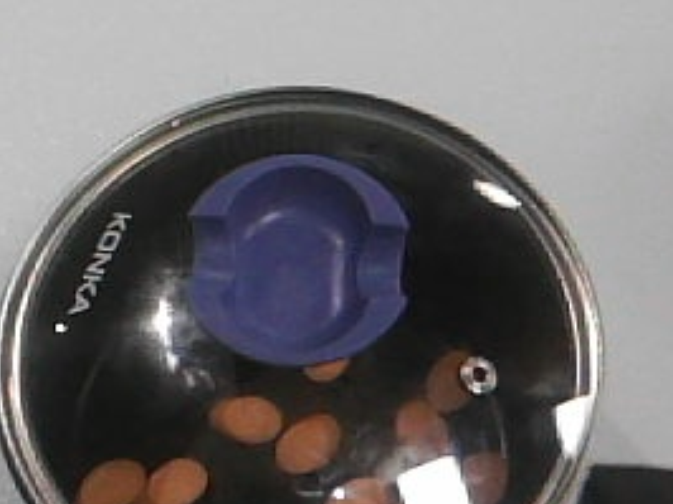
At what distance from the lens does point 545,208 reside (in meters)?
0.36

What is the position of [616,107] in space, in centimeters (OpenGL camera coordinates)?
(10.7, 5.5, -48.8)

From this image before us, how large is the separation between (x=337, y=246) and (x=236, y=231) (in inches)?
1.02

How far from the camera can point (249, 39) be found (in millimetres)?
501

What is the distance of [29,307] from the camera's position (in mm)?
350

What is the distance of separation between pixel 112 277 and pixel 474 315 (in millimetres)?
103

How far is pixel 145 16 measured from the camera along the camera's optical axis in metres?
0.51

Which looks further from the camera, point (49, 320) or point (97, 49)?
point (97, 49)

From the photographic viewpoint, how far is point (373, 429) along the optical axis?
0.34m

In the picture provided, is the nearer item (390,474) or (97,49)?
(390,474)

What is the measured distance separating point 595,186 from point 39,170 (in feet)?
0.69

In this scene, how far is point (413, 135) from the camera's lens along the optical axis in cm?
37.8

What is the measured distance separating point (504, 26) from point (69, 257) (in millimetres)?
228

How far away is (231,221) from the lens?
0.31 m

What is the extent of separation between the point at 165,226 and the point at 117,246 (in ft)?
0.05

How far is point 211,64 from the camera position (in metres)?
0.49

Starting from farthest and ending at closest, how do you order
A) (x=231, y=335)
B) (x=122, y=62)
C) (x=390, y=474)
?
(x=122, y=62) > (x=390, y=474) > (x=231, y=335)

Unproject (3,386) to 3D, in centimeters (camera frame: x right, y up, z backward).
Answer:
(-9.2, -3.7, -33.9)

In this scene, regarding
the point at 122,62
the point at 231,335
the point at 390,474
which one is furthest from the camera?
the point at 122,62

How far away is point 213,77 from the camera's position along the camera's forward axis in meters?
0.49

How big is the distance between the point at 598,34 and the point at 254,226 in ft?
0.79

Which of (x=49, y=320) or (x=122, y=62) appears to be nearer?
(x=49, y=320)

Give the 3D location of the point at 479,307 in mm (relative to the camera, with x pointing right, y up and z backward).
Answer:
(40, -16, -352)
